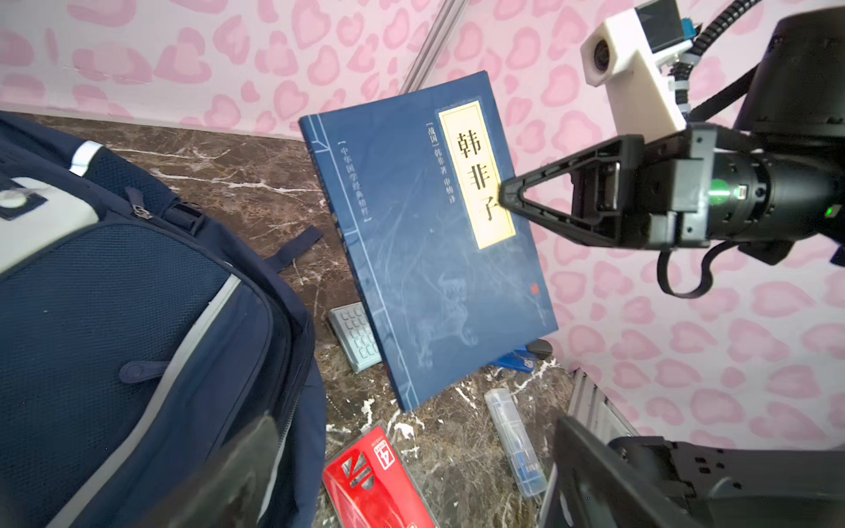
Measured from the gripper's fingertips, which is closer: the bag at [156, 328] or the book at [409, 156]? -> book
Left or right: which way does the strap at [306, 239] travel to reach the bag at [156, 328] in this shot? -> left
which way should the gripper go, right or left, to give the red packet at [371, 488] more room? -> right
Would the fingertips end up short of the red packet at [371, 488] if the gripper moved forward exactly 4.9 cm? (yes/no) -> Yes.
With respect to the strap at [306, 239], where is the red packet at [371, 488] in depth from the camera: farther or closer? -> closer
